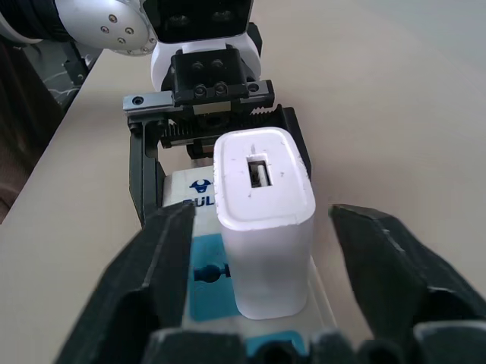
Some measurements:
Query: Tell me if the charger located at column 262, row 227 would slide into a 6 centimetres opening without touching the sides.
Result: Yes
